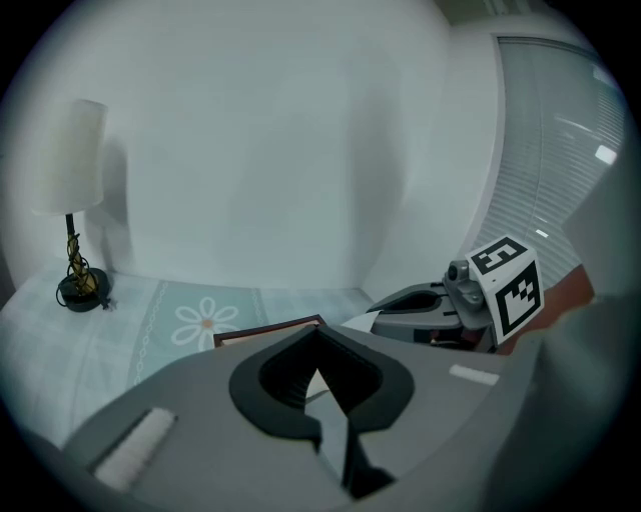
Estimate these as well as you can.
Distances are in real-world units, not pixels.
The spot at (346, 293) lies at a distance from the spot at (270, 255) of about 36 centimetres.
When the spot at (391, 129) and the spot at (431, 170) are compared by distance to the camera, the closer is the spot at (391, 129).
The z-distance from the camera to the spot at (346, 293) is 62 centimetres.
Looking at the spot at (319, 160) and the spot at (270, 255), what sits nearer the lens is the spot at (319, 160).
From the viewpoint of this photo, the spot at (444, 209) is 44 centimetres away.
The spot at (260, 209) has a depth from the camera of 35 centimetres.
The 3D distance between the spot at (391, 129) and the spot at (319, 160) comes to 30 centimetres.
